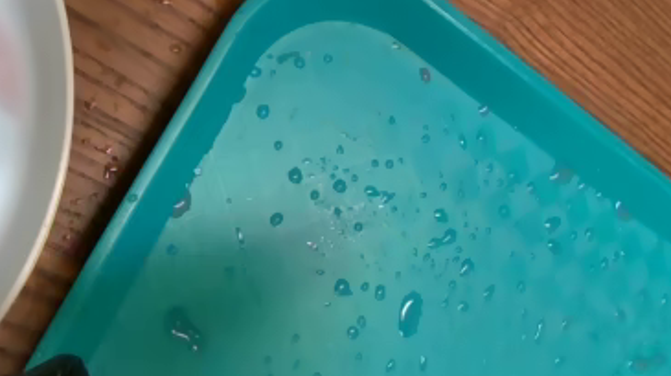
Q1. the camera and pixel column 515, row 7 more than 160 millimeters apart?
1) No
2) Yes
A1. 2) Yes

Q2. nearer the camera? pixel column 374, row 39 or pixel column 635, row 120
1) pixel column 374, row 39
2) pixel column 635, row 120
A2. 1) pixel column 374, row 39

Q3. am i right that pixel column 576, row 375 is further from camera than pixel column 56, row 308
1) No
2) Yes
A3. 2) Yes

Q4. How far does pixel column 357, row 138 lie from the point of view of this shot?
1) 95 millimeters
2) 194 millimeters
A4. 2) 194 millimeters

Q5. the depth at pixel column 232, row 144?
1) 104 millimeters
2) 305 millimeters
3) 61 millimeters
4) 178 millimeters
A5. 4) 178 millimeters

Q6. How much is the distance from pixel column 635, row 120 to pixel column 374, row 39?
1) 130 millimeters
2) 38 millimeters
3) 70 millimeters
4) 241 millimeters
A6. 1) 130 millimeters

